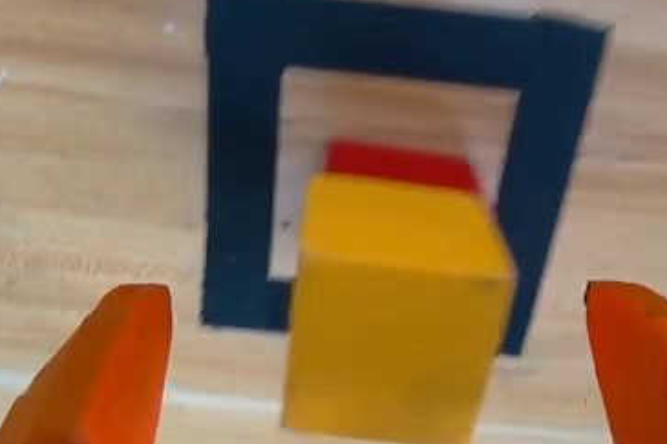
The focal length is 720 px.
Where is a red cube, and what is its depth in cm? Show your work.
Pixel: (402, 163)
Endpoints: (325, 154), (475, 175)
Span in pixels = sqrt((475 - 325)^2 + (175 - 154)^2) = 151 px
Physical span: about 4.2 cm
Depth = focal length * physical span / span in pixels = 720 * 4.2 / 151 = 20.0 cm
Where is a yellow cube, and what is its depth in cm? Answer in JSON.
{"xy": [399, 304], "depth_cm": 12.8}
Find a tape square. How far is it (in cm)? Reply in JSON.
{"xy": [240, 163], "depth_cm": 20.1}
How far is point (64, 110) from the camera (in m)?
0.195
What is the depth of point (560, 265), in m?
0.213
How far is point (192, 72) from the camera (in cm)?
18.9
